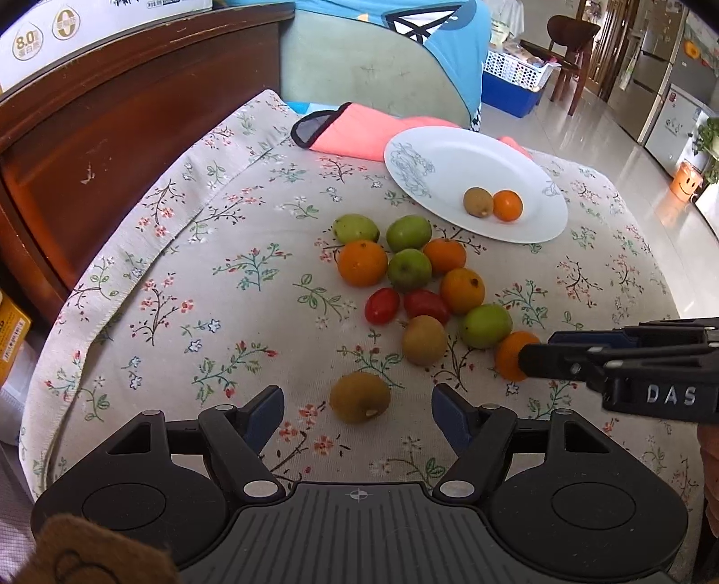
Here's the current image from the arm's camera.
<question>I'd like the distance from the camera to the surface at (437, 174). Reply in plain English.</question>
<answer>31.7 centimeters from the camera.</answer>
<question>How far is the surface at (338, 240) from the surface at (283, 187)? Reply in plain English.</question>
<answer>Somewhere around 10.0 centimeters.</answer>
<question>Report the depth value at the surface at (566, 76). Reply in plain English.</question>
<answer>Somewhere near 176.9 centimeters.</answer>
